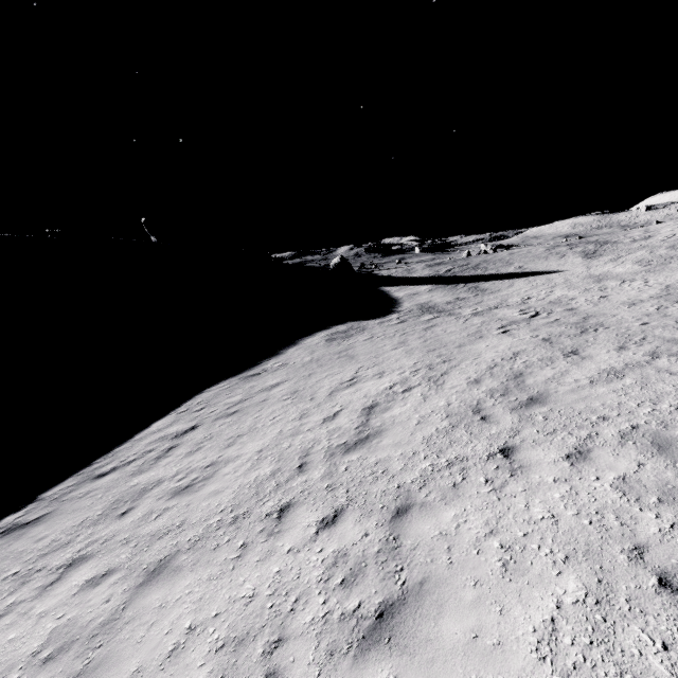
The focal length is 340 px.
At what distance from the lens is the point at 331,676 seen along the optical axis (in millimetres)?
3430

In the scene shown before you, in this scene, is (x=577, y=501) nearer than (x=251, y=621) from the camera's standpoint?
No

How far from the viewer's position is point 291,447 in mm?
8555

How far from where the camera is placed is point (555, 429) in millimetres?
6367

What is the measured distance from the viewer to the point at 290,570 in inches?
192

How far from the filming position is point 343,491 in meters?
6.31

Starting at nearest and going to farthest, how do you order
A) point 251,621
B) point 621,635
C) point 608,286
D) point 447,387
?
point 621,635 < point 251,621 < point 447,387 < point 608,286

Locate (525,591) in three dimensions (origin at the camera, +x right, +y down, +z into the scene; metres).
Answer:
(2.02, 2.73, 3.66)

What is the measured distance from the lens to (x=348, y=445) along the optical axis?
26.0 ft

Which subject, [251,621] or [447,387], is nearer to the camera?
[251,621]

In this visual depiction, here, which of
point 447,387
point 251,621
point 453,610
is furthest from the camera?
point 447,387

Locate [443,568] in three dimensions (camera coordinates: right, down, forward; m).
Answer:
(1.30, 2.86, 4.22)

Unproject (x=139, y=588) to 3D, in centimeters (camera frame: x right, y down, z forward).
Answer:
(-315, 394, 535)

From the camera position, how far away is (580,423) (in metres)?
6.37

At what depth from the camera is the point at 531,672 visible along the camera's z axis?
2988 millimetres

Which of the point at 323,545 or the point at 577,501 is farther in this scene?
the point at 323,545

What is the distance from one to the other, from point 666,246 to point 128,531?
37921mm

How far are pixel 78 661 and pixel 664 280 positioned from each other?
25929 millimetres

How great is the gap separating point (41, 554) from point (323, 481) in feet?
19.8

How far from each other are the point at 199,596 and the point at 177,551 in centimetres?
137

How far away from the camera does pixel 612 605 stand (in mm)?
3291

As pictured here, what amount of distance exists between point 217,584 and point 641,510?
580 cm

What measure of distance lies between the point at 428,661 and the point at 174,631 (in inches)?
130
